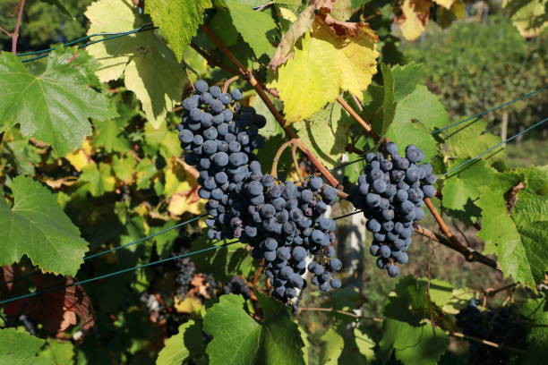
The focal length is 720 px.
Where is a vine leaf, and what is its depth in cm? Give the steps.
Pixel: (326, 67)
Edges: (283, 101), (372, 30)
Span in the image = √((372 - 283)² + (101 - 30)²) = 114 px
True span ≈ 11.4 cm
Depth = focal length · true span / span in the image = 720 · 11.4 / 114 = 72.0 cm
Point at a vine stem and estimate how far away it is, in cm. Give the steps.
Pixel: (317, 162)
Edges: (201, 28), (500, 269)
Span in the image = √((500 - 201)² + (269 - 28)²) = 384 px
True span ≈ 42.3 cm
Depth = focal length · true span / span in the image = 720 · 42.3 / 384 = 79.3 cm
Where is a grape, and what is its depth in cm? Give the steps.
Pixel: (256, 195)
Edges: (190, 97), (321, 288)
Span in the image = √((321 - 190)² + (288 - 97)²) = 232 px
True span ≈ 24.1 cm
Depth = focal length · true span / span in the image = 720 · 24.1 / 232 = 74.8 cm
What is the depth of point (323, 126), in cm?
83.0
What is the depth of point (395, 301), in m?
1.008
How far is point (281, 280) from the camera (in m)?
0.770
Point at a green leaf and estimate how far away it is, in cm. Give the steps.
Pixel: (506, 238)
Edges: (479, 188), (531, 284)
Span in the image = √((531 - 479)² + (284 - 188)²) = 109 px
True span ≈ 12.3 cm
Depth = focal length · true span / span in the image = 720 · 12.3 / 109 = 81.2 cm
